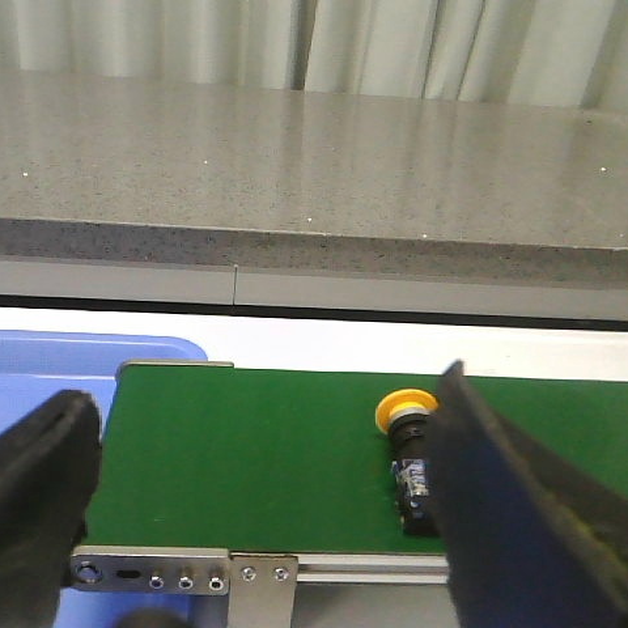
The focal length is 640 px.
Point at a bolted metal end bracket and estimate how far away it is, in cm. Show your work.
Pixel: (262, 589)
Endpoints: (231, 590), (293, 593)
Span in the image = √((293 - 231)² + (593 - 590)²) = 62 px
Physical span ≈ 3.2 cm
Depth = focal length × physical span / span in the image = 640 × 3.2 / 62 = 33.0 cm
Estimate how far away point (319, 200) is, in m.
0.68
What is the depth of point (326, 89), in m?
1.13
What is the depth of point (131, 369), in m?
0.44
